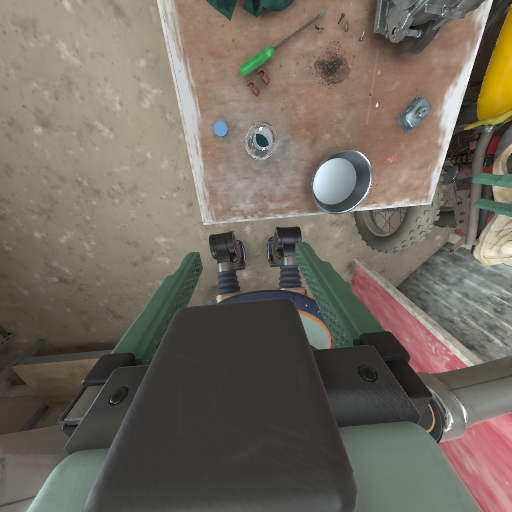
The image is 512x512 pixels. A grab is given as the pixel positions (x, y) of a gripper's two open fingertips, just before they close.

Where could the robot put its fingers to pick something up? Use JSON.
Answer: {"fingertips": [[278, 35], [283, 52]]}

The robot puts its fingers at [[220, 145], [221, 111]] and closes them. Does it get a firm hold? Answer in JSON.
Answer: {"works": true}

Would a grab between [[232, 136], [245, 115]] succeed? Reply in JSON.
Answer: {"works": false, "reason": "misses"}

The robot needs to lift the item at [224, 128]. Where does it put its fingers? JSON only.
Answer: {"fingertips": [[213, 138], [229, 119]]}

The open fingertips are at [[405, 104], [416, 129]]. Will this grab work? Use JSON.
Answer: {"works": true}

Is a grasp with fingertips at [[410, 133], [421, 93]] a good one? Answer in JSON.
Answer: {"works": true}

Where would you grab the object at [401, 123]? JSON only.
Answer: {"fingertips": [[408, 102], [421, 123]]}

